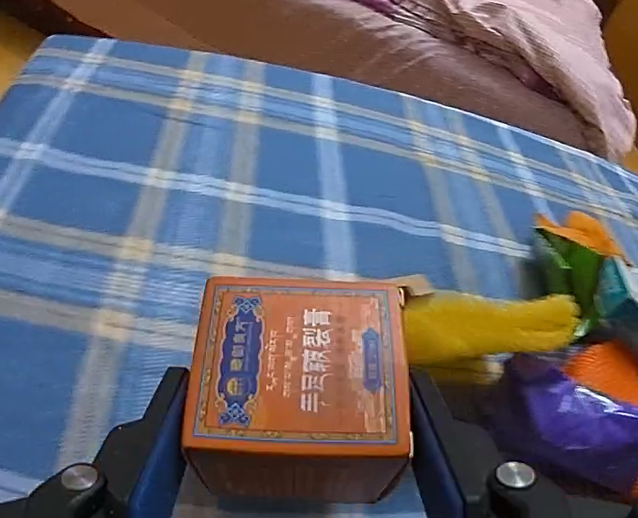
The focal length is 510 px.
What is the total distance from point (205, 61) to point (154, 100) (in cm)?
6.5

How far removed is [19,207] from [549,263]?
244 millimetres

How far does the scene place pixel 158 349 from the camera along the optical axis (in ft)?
0.545

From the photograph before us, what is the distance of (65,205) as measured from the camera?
194 millimetres

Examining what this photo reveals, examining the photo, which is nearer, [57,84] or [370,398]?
[370,398]

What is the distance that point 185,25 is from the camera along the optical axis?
97.4cm

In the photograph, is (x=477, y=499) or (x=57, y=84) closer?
(x=477, y=499)

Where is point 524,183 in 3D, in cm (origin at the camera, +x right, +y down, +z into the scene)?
(14.2, -5.2, 32.7)

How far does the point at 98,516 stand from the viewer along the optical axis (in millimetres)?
69

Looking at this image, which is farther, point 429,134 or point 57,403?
point 429,134

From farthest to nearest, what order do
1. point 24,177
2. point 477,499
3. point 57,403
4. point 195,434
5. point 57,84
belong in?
point 57,84
point 24,177
point 57,403
point 195,434
point 477,499

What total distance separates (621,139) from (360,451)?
874mm

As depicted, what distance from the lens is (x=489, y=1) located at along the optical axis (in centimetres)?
76.7

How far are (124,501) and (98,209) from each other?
6.12 inches

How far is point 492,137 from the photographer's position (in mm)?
357

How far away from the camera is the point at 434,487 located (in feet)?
0.275

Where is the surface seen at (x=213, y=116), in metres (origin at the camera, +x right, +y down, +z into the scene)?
(-0.058, -0.079, 0.268)

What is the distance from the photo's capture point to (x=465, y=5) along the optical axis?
78.0 cm

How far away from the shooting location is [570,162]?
382 millimetres

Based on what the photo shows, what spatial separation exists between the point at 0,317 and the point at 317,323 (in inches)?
4.68

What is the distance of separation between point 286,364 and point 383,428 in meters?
0.024

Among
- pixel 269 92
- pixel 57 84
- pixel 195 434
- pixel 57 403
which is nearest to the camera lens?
pixel 195 434

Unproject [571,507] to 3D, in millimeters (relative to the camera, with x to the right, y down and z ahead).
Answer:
(44, 43, 72)
